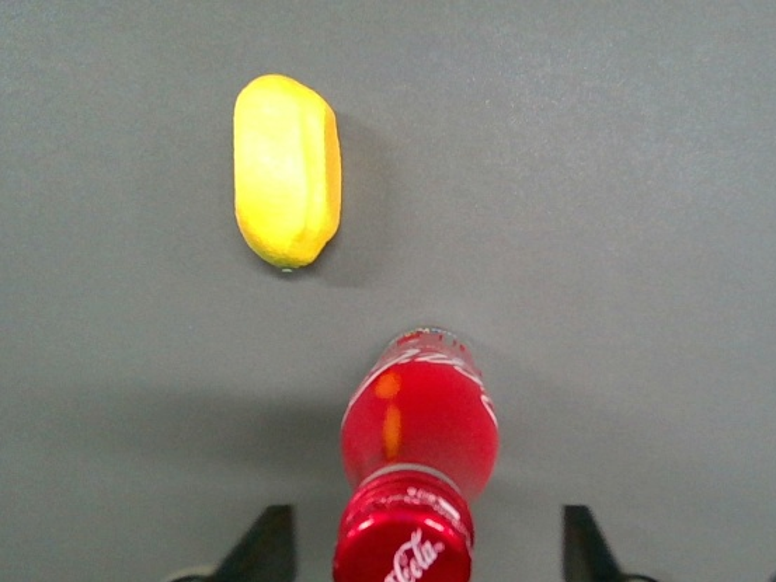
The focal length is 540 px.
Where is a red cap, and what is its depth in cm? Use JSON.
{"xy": [407, 526], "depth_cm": 9.2}
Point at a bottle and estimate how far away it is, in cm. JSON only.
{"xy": [418, 438], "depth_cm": 13.5}
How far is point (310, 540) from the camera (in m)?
0.29
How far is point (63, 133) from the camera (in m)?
0.26
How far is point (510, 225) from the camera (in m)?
0.27
